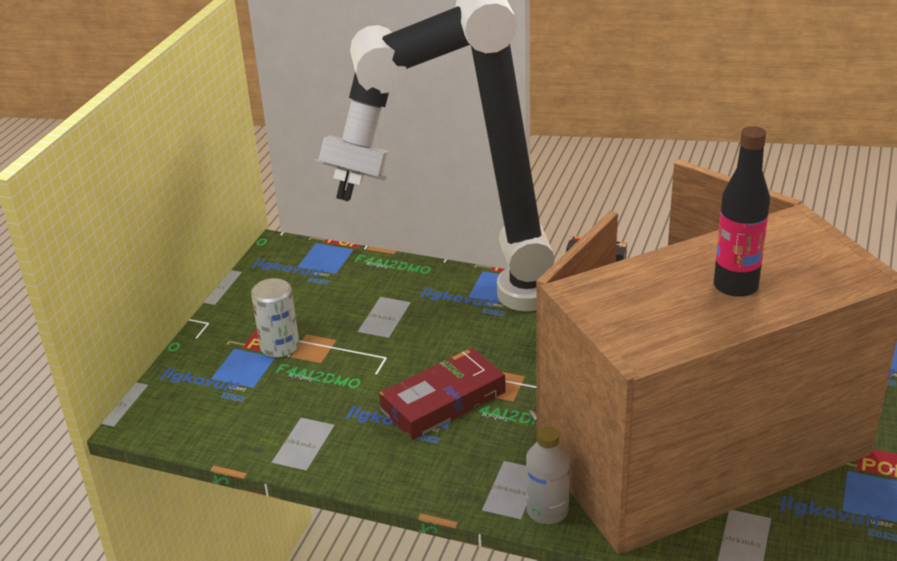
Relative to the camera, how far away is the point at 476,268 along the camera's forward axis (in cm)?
224.9

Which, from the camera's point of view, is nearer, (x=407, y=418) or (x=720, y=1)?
(x=407, y=418)

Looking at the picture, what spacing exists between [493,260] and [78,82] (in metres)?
1.94

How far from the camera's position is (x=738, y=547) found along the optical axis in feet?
5.52

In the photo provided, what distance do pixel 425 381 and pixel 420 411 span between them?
7.1 cm

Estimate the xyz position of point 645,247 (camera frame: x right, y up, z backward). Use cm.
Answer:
(59.4, 9.8, -371.9)

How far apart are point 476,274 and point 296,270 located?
0.33m

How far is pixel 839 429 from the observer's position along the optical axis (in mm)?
1751

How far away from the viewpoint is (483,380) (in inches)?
76.14

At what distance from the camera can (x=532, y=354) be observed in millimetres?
2041

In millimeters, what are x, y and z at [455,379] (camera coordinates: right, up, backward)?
(10, -156, -1938)

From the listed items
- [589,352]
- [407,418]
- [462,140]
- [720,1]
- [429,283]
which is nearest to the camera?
[589,352]

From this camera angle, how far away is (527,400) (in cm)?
194.8

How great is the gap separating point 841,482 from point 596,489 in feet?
1.23

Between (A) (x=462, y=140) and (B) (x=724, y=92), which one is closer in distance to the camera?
(A) (x=462, y=140)

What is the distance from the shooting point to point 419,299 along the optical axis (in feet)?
7.16

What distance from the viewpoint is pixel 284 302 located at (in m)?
2.00
